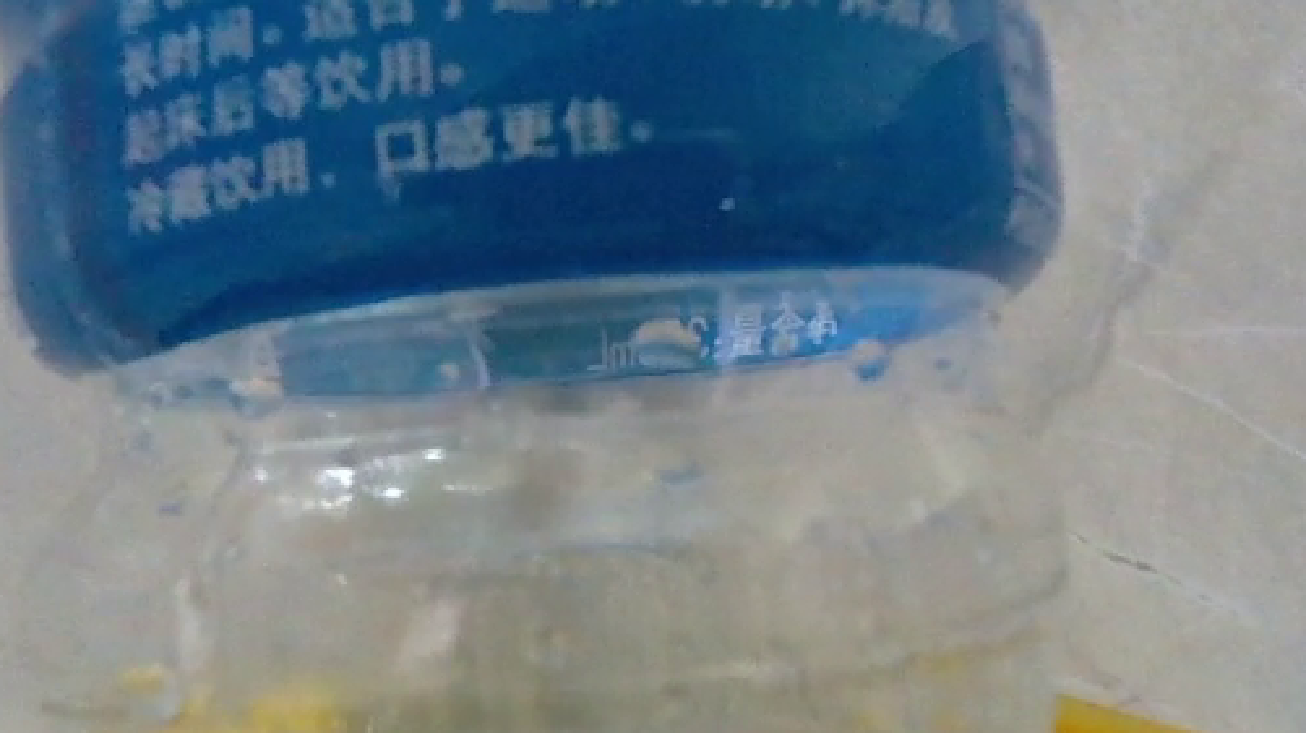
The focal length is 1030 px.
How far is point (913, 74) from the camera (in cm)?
7.2
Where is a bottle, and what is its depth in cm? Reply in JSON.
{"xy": [525, 121], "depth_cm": 6.1}
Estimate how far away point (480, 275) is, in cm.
6.1
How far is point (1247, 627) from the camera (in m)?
0.105
